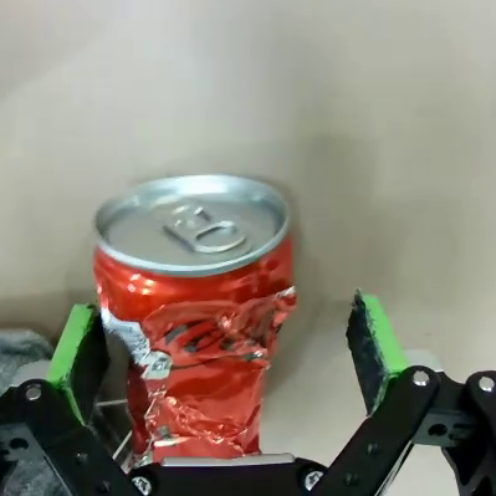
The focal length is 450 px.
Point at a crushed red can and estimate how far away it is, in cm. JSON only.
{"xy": [190, 311], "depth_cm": 11.1}
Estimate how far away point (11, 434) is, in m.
0.09
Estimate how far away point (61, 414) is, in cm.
9.0
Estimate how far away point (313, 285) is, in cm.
15.6
